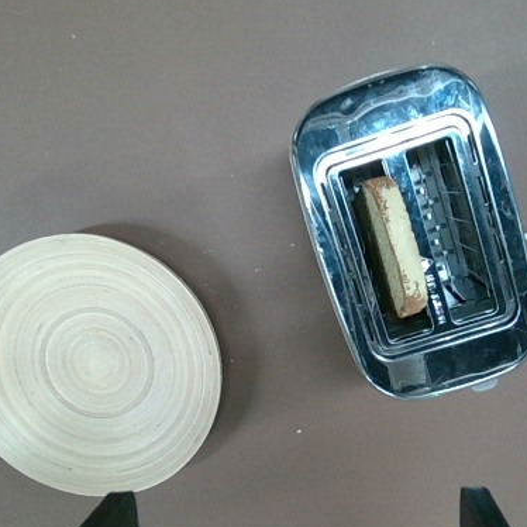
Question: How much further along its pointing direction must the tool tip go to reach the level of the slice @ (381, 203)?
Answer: 0.23 m

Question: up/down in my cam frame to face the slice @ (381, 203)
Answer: up

